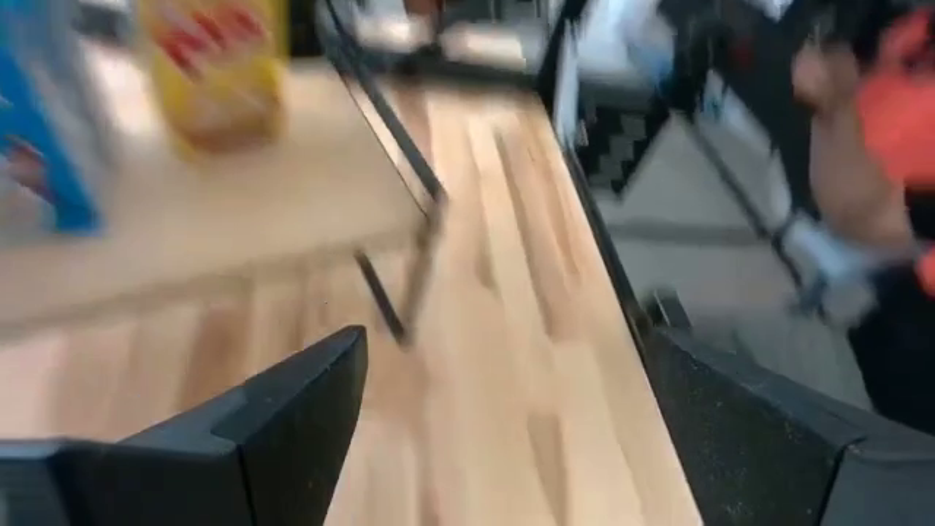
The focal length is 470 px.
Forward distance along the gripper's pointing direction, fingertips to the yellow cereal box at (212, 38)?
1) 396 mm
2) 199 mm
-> 2
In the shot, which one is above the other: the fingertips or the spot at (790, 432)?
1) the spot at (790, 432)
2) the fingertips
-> 2
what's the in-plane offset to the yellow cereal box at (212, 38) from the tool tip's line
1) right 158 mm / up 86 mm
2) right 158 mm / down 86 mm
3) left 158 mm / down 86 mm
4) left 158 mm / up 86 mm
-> 4
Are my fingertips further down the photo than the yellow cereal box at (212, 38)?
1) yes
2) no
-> 1
